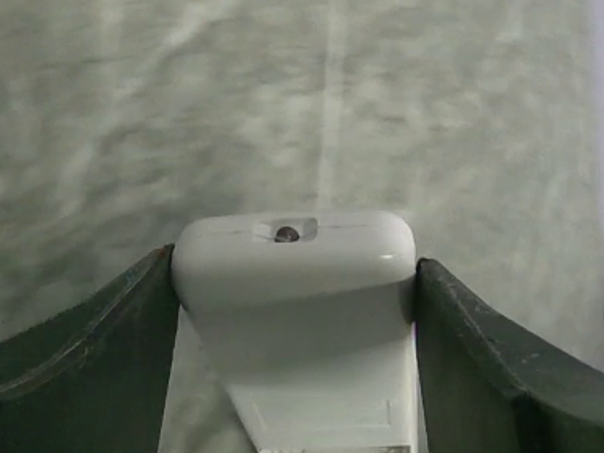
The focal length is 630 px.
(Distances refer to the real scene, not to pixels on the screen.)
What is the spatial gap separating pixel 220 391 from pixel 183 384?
1.7cm

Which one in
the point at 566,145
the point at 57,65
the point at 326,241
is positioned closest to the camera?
the point at 326,241

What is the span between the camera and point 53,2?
0.163 meters

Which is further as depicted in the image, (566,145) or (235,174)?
(566,145)

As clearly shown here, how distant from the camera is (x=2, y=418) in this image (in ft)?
0.217

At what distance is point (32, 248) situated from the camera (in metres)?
0.163

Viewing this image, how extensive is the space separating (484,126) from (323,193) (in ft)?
0.558

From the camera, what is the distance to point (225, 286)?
0.440ft

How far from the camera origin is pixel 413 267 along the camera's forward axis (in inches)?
5.39

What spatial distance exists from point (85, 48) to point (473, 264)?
10.61 inches

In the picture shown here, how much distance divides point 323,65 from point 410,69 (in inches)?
2.86

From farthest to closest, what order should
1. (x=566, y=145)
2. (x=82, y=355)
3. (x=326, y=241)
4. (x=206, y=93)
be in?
1. (x=566, y=145)
2. (x=206, y=93)
3. (x=326, y=241)
4. (x=82, y=355)

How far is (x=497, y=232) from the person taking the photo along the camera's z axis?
0.403 m

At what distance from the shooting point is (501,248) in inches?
16.09

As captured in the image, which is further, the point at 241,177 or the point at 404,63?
the point at 404,63

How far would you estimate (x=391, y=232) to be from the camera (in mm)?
133

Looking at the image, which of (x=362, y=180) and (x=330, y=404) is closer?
(x=330, y=404)

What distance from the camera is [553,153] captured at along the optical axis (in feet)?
1.606

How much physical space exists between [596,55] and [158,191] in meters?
0.540

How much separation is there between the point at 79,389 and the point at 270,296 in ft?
0.180

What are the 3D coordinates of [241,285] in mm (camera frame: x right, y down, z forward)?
(-12, 12, 133)

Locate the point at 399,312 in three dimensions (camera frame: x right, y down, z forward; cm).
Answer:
(2.2, 1.9, 14.0)

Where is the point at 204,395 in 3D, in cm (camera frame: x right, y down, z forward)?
(-3.2, 5.6, 21.1)
